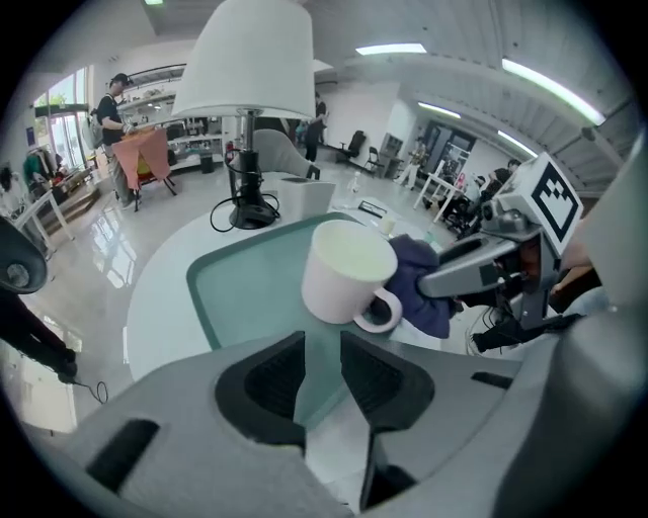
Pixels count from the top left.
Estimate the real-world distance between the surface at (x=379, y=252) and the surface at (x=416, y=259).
41 millimetres

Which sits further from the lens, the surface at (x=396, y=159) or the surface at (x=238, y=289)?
the surface at (x=396, y=159)

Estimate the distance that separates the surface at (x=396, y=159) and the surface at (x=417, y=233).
3962 millimetres

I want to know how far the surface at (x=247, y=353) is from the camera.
70 millimetres

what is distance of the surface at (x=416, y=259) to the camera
139 millimetres

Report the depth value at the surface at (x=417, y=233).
983 millimetres

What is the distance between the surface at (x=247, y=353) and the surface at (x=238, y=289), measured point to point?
135 millimetres

